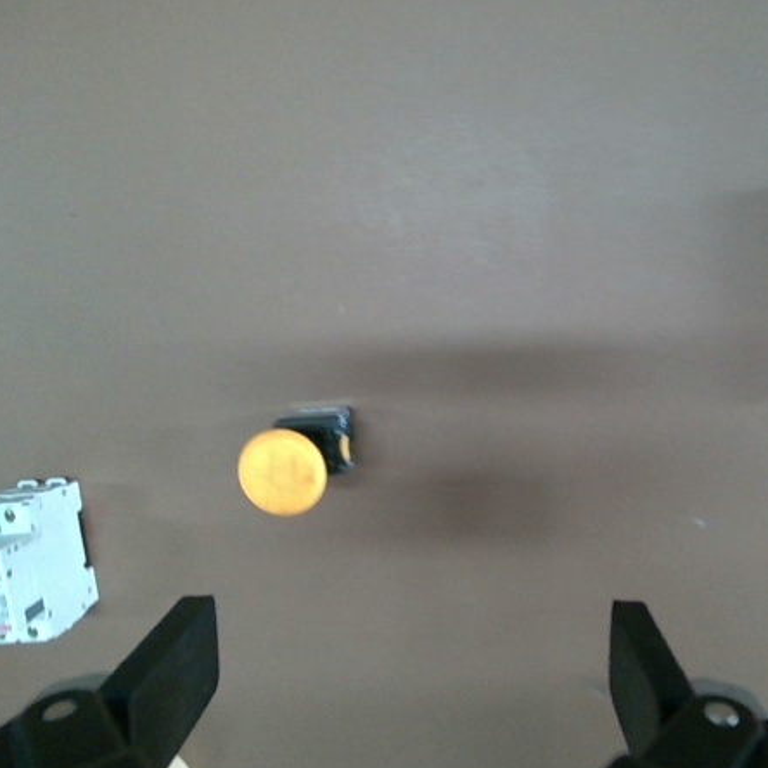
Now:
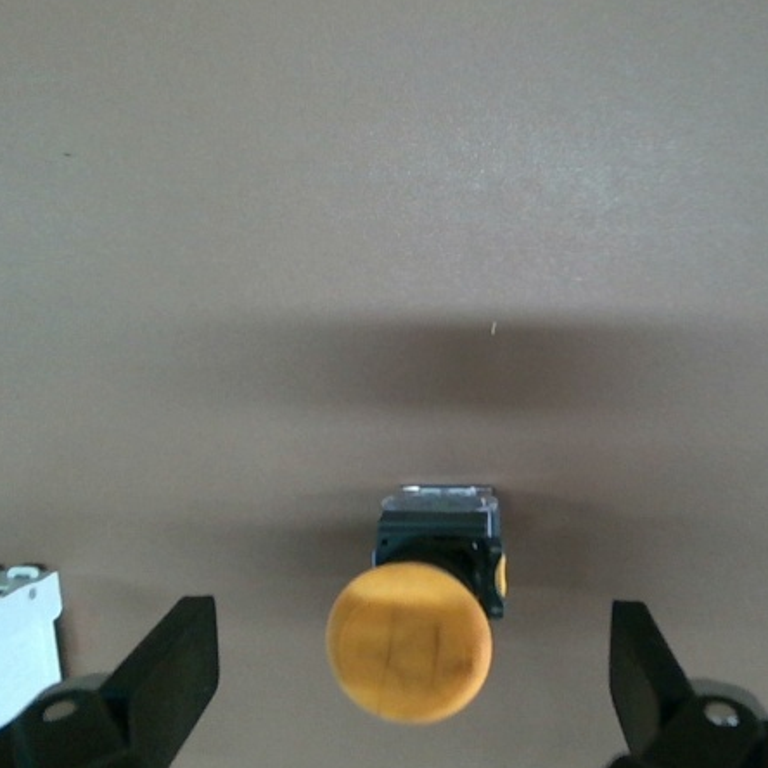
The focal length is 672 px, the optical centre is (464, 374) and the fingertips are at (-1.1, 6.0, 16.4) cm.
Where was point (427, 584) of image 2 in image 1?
[290, 438]
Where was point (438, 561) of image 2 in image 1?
[300, 432]
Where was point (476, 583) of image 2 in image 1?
[326, 451]
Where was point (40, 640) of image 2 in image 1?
[70, 525]
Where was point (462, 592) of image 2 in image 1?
[310, 445]
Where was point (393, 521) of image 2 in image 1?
[282, 422]
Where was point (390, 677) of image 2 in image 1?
[271, 487]
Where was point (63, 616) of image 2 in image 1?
[83, 510]
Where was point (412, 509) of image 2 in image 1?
[295, 417]
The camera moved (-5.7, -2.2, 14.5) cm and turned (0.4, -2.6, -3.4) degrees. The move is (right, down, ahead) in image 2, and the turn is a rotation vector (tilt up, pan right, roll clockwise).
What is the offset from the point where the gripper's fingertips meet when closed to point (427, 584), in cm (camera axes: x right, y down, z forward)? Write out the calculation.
Same point in image 1: (290, 438)
Lens distortion: small
Without the rotation = (290, 438) rotated by (-0.4, 2.6, 3.4) degrees = (318, 433)
Shift in y = 433 - 584 = -151 px
Pixels from centre = 433 - 374 = 59 px
Depth = (focal length * move down - pixels from centre * move ahead) / shift = (672 * (-2.2) - 59 * 14.5) / (-151) = (-1478.4 - 855.5) / (-151) = -2333.9 / (-151) = 15.5 cm
Right of the camera = (x - centre x) * depth / focal length = (427 - 464) * 15.5 / 672 = -0.9 cm
Down from the camera = (y - centre y) * depth / focal length = (584 - 374) * 15.5 / 672 = 4.8 cm
Offset = (right, down, depth) - fingertips = (-0.9, 4.8, 15.5) - (-1.1, 6.0, 16.4) = (0.2, -1.2, -0.9) cm
Between the fingers? maybe
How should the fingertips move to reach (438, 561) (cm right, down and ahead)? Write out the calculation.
Same point in image 1: (300, 432)
Lens distortion: small
Without the rotation = (300, 432) rotated by (-0.4, 2.6, 3.4) degrees = (329, 427)
Shift in y = 427 - 561 = -134 px
Pixels from centre = 427 - 374 = 53 px
Depth = (focal length * move down - pixels from centre * move ahead) / shift = (672 * (-2.2) - 53 * 14.5) / (-134) = (-1478.4 - 768.5) / (-134) = -2246.9 / (-134) = 16.8 cm
Right of the camera = (x - centre x) * depth / focal length = (438 - 464) * 16.8 / 672 = -0.7 cm
Down from the camera = (y - centre y) * depth / focal length = (561 - 374) * 16.8 / 672 = 4.7 cm
Offset = (right, down, depth) - fingertips = (-0.7, 4.7, 16.8) - (-1.1, 6.0, 16.4) = (0.4, -1.3, 0.4) cm
Between the fingers? maybe
